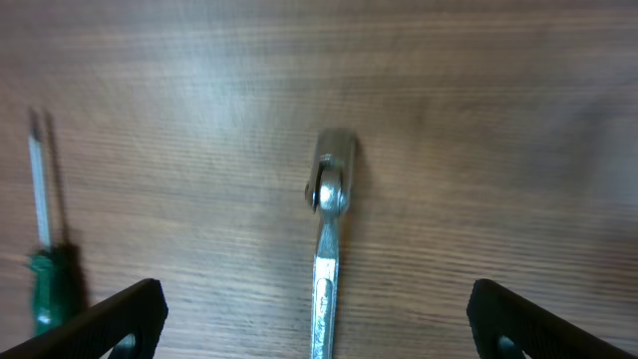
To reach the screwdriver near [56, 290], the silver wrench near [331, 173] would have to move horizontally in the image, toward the left.
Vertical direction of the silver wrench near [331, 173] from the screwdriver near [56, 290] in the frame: up
